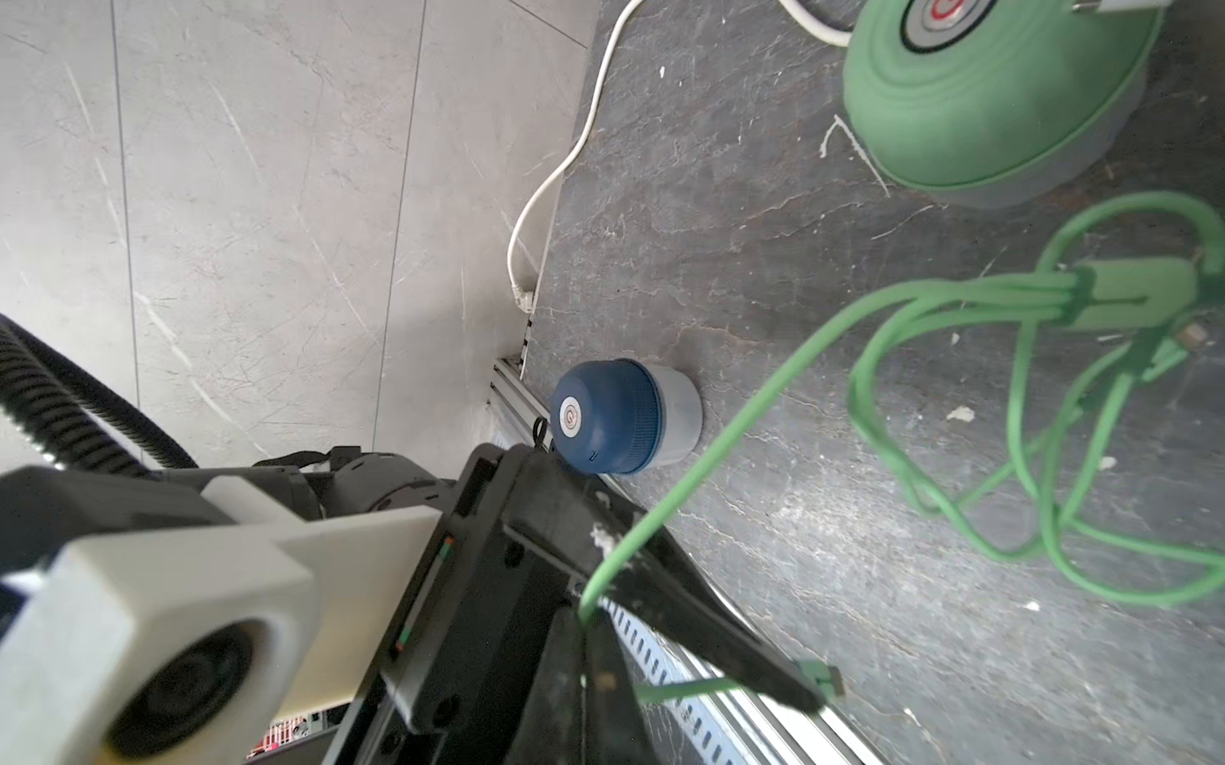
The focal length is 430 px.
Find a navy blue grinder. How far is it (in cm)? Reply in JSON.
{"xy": [609, 413], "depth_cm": 31.8}
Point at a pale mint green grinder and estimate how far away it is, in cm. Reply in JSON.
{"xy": [981, 98], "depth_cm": 14.5}
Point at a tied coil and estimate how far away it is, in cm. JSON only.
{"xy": [1060, 398], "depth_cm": 20.4}
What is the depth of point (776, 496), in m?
0.317
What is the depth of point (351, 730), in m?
0.113
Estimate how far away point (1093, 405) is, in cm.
19.6
